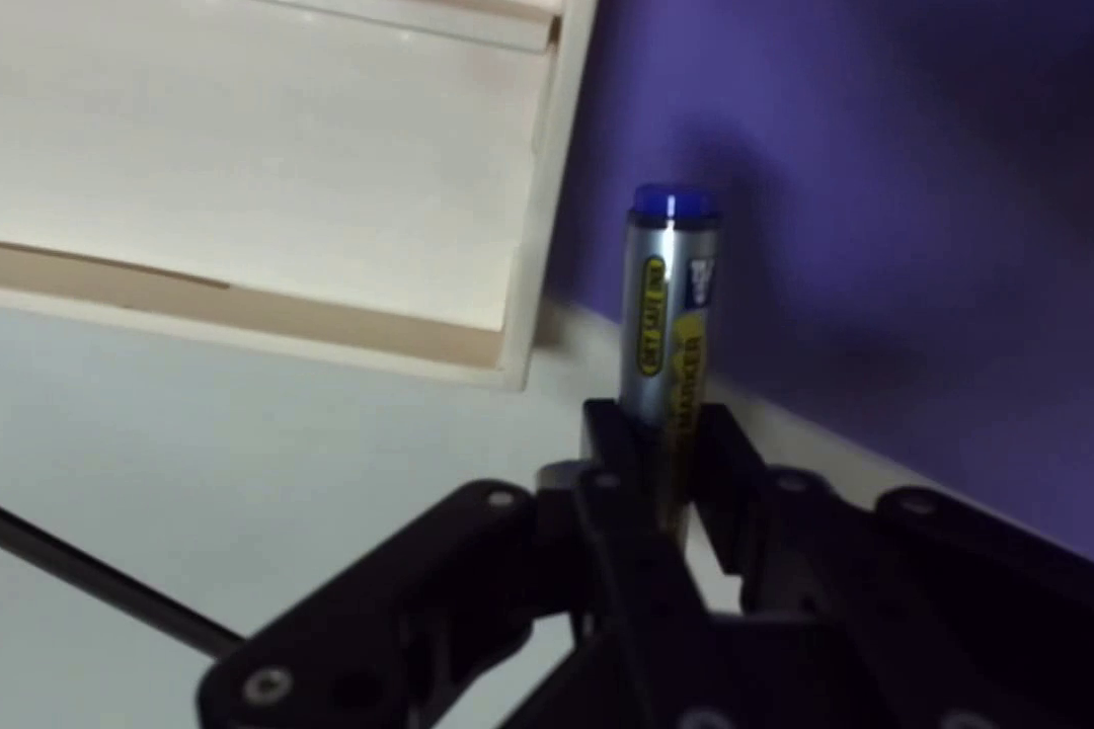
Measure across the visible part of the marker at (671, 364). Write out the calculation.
Actual size ≈ 1.7 cm
Endpoints: (622, 361), (705, 367)
Size in pixels = √((705 − 622)² + (367 − 361)²) = 83 px
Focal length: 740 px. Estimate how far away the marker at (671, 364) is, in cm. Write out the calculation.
Distance = focal length × actual size / size in pixels = 740 × 1.7 / 83 = 15.2 cm
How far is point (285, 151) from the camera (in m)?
0.199
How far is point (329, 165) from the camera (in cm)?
20.0
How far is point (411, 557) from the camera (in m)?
0.105
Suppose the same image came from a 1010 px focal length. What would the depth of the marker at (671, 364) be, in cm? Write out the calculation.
Distance = focal length × actual size / size in pixels = 1010 × 1.7 / 83 = 20.7 cm
